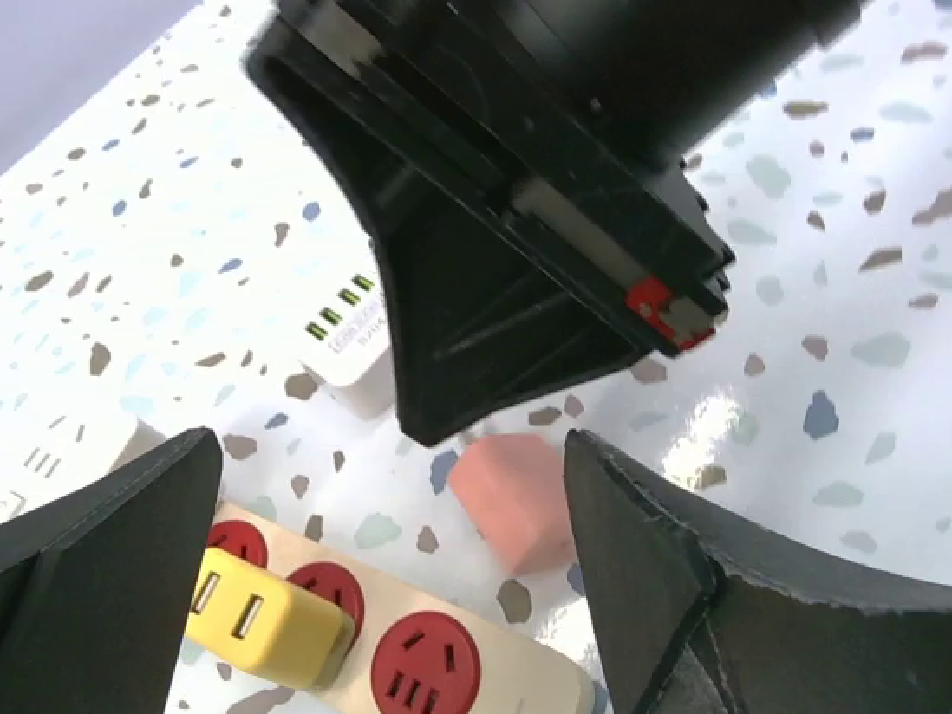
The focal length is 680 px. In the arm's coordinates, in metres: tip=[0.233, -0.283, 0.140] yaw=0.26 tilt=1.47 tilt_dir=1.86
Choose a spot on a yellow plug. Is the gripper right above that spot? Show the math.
Yellow plug: at (283, 635)
Where the gripper would land: (517, 594)
Gap right in the image ≈ -0.053 m
Gap up in the image ≈ -0.025 m
Image right, in the arm's axes = (cos(yaw), sin(yaw)) = (cos(0.26), sin(0.26)) = (0.966, 0.257)
Image up, in the arm's axes = (-sin(yaw), cos(yaw)) = (-0.257, 0.966)
Move = gap right · image right + gap up · image up = -0.053 · (0.966, 0.257) + (-0.025) · (-0.257, 0.966) = (-0.045, -0.038) m
Goal = tip + move = (0.233, -0.283) + (-0.045, -0.038) = (0.188, -0.321) m
Length of the move = √((-0.045)² + (-0.038)²) = 0.059 m
Lined up (within 0.02 m)? 0.059 ≥ 0.02, so no
